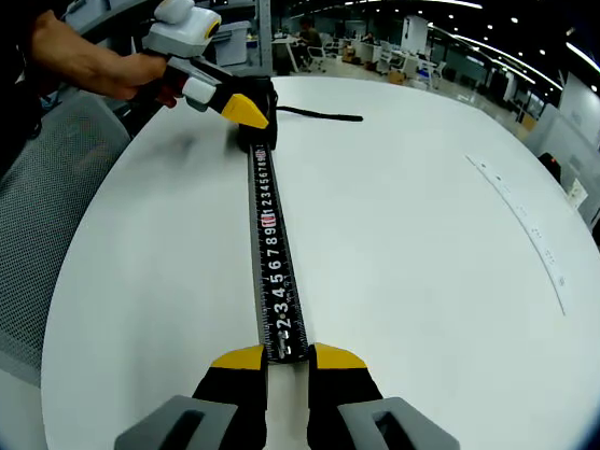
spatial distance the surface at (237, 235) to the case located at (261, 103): 15.0 centimetres
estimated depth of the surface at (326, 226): 18.9 centimetres
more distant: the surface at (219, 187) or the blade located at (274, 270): the surface at (219, 187)
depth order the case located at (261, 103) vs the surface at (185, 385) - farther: the case located at (261, 103)
